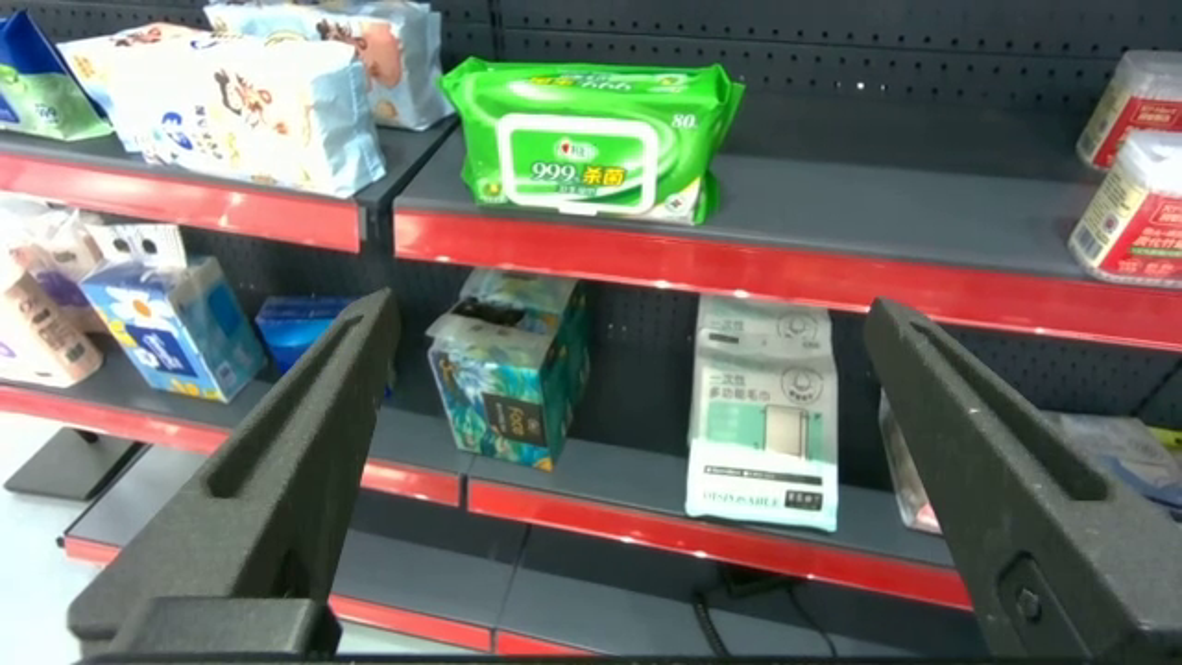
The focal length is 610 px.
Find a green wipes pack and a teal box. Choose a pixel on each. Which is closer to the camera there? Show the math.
Green wipes pack: pixel (593, 137), depth ≈ 41.7 cm
Teal box: pixel (170, 311), depth ≈ 70.5 cm
Compare the depths: 41.7 < 70.5
Closer to the camera: green wipes pack
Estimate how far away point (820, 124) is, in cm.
59.3
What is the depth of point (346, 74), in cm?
45.2
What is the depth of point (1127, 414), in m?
0.800
